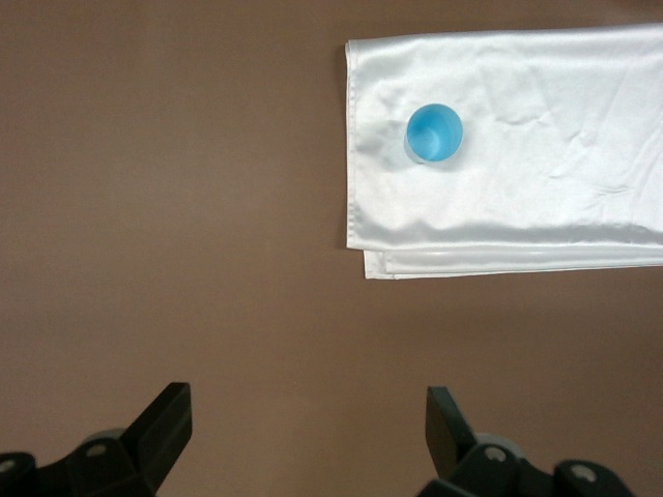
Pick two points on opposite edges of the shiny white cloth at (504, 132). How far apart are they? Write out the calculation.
Actual span ≈ 35.6 cm
Edges: (500, 32), (511, 271)
Span in the image = √((511 − 500)² + (271 − 32)²) = 239 px
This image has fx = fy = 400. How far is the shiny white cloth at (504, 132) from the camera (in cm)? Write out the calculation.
Distance = focal length × actual span ÷ span in the image = 400 × 35.6 ÷ 239 = 59.6 cm
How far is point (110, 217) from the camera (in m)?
0.624
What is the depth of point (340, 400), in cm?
64.3
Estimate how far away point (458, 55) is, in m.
0.592
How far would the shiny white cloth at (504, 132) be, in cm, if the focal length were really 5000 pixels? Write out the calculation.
Distance = focal length × actual span ÷ span in the image = 5000 × 35.6 ÷ 239 = 744.8 cm
